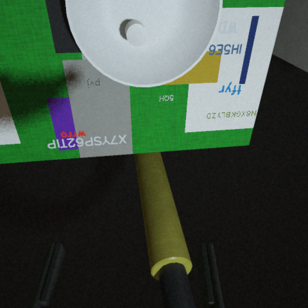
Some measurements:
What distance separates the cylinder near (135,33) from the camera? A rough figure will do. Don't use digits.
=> Twenty-eight centimetres
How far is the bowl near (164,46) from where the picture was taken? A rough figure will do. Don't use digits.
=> Thirty-two centimetres
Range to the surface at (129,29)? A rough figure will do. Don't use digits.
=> Twenty-eight centimetres
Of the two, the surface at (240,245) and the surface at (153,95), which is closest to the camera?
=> The surface at (153,95)
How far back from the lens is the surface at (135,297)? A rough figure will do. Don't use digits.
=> Two hundred forty-eight centimetres
